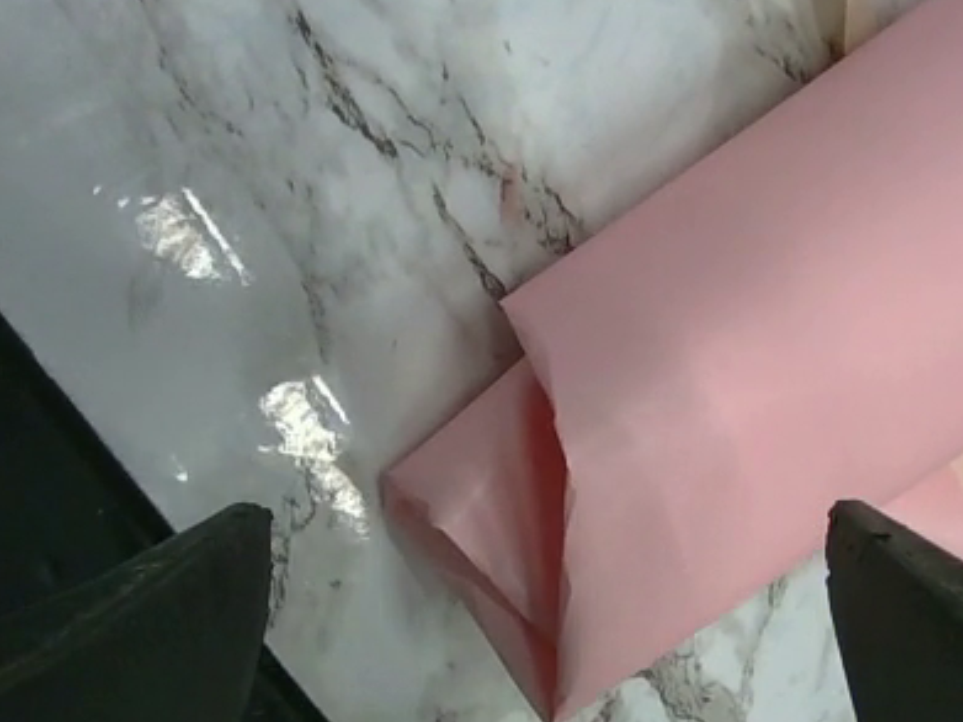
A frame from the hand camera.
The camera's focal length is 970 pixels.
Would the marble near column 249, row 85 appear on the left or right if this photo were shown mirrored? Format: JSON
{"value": "right"}
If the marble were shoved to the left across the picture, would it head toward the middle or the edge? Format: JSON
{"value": "the edge"}
